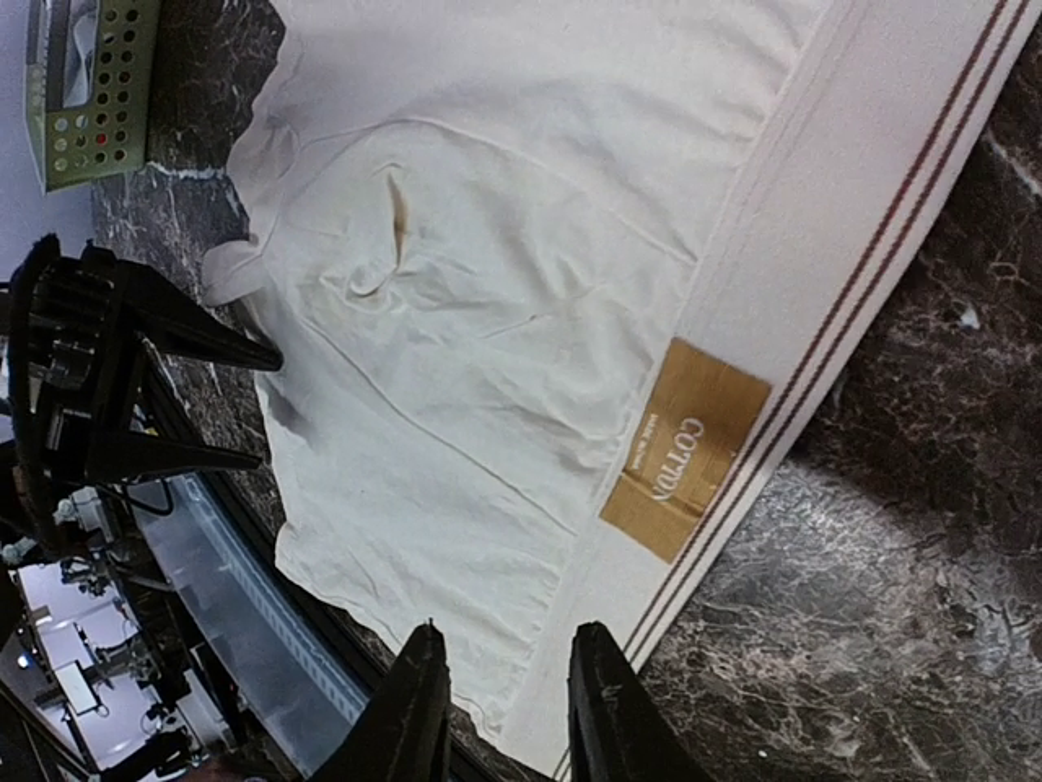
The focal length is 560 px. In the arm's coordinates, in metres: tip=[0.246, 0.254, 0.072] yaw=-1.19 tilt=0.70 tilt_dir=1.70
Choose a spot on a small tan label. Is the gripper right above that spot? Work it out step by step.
Small tan label: at (704, 408)
Spot straight below the gripper: (659, 534)
Gap right in the image ~ 0.009 m
Gap up in the image ~ 0.038 m
Image right, in the arm's axes = (cos(yaw), sin(yaw)) = (cos(-1.19), sin(-1.19)) = (0.372, -0.928)
Image up, in the arm's axes = (-sin(yaw), cos(yaw)) = (0.928, 0.372)
Move = gap right * image right + gap up * image up = 0.009 * (0.372, -0.928) + 0.038 * (0.928, 0.372) = (0.039, 0.006) m
New position = tip + move = (0.246, 0.254) + (0.039, 0.006) = (0.285, 0.260) m
Distance to move = sqrt(0.039**2 + 0.006**2) = 0.039 m
Lined up (within 0.02 m)? 0.039 >= 0.02, so no
